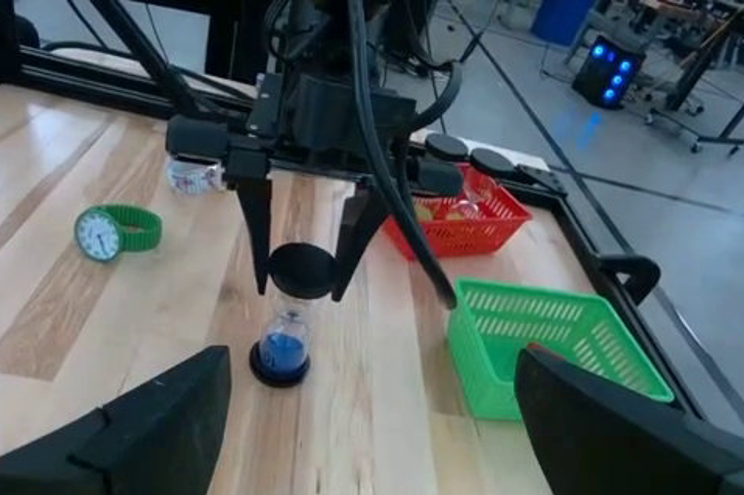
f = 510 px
lateral correction for the small hourglass at <287, 319>: left
forward gap from the gripper tips along the approach axis to the small hourglass at <287, 319>: 22.9 cm
